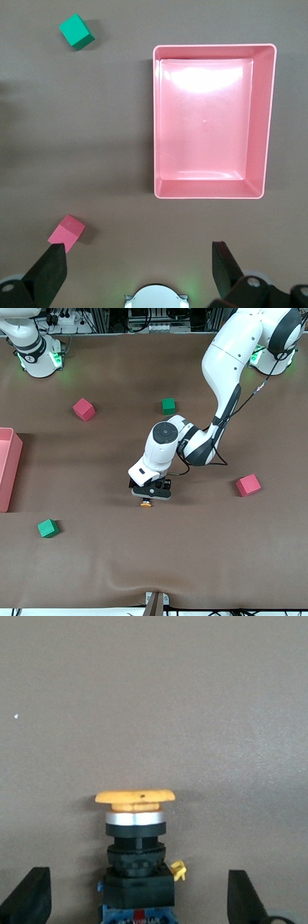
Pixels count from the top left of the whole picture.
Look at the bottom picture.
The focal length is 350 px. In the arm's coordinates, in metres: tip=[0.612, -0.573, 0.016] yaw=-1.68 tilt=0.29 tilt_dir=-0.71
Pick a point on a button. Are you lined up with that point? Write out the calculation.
Button: pixel (136, 879)
Going straight down, the gripper lands at: (139, 893)
Gap right in the picture: about -0.002 m
Gap up in the picture: about 0.008 m
Picture right, in the arm's axes = (cos(yaw), sin(yaw)) = (cos(-1.68), sin(-1.68)) = (-0.109, -0.994)
Picture up, in the arm's axes = (-sin(yaw), cos(yaw)) = (0.994, -0.109)
Move = gap right * picture right + gap up * picture up = -0.002 * (-0.109, -0.994) + 0.008 * (0.994, -0.109) = (0.008, 0.001) m
New position = tip + move = (0.612, -0.573) + (0.008, 0.001) = (0.620, -0.572) m
Distance to move = sqrt(0.008^2 + 0.001^2) = 0.008 m
Lined up (within 0.02 m)? 0.008 < 0.02, so yes
